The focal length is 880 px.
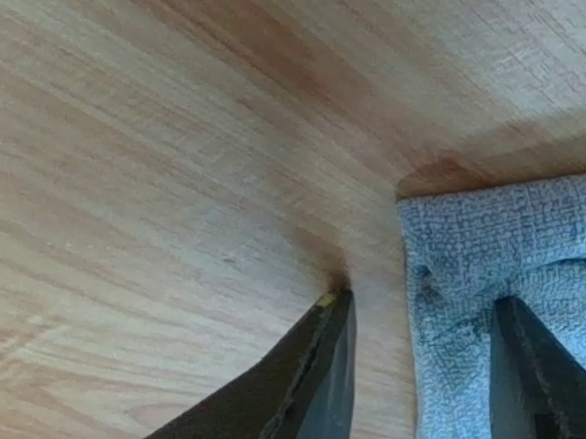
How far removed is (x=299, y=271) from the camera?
143 mm

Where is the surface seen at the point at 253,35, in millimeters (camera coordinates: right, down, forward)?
(-4, -21, 103)

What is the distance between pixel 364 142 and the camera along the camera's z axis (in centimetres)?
11.9

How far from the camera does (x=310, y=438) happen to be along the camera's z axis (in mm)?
91

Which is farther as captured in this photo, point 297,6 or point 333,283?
point 333,283

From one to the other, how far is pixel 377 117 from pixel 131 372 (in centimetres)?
7.4

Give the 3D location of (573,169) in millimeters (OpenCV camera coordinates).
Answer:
(43, -8, 129)

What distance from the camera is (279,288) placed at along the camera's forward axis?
5.77 inches

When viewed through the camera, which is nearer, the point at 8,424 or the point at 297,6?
the point at 297,6

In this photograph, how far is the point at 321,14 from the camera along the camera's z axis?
0.330 ft

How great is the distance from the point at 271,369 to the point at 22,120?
0.138 ft

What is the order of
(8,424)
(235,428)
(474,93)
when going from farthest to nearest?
(8,424) > (474,93) > (235,428)

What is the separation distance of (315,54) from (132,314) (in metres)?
0.062

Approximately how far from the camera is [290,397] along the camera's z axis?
0.322 feet

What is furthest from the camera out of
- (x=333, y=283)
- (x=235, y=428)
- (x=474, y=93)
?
(x=333, y=283)

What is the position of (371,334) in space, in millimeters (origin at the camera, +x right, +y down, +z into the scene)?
(15, 21, 163)

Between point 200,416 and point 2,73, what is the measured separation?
0.045 m

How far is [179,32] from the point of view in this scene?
101 mm

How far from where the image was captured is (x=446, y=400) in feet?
0.563

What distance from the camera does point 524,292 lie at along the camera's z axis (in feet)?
0.476

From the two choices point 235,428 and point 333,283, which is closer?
point 235,428

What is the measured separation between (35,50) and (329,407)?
0.053 meters
